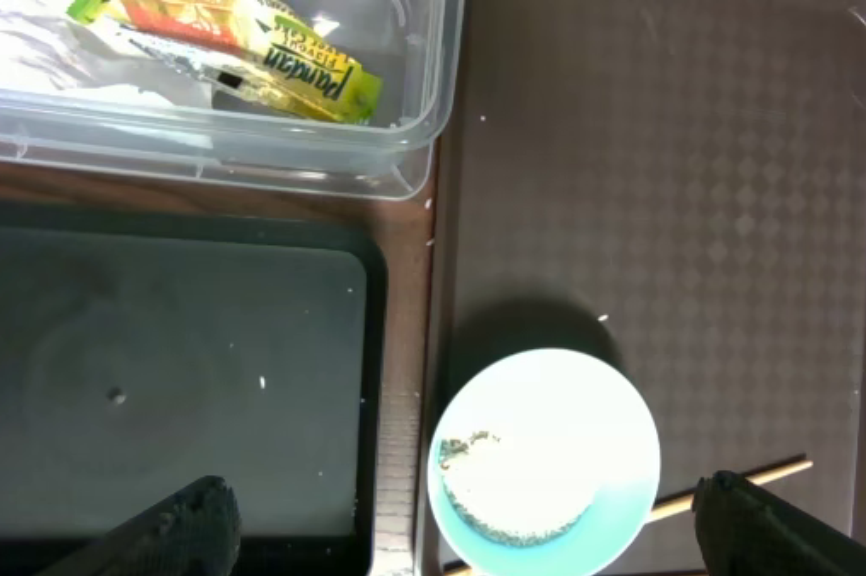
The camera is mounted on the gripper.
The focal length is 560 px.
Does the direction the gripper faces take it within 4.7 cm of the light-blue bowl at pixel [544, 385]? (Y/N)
N
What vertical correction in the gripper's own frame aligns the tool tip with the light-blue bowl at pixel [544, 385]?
10.1 cm down
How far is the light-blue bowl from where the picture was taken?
30.6 cm
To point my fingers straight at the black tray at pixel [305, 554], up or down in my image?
Down
